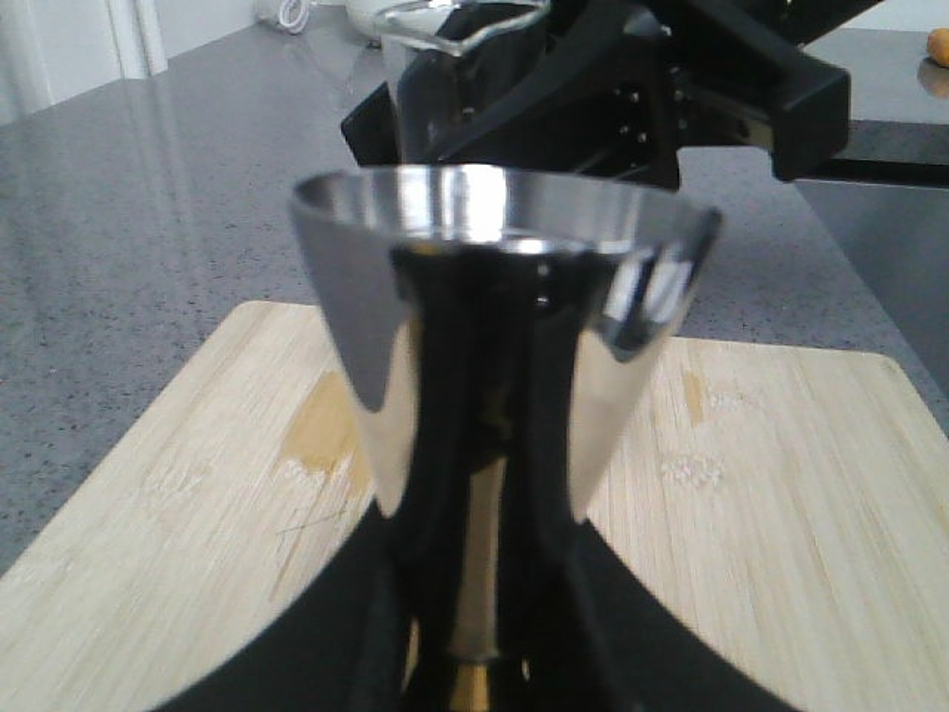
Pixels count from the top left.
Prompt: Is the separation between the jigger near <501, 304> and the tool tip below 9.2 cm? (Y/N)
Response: Y

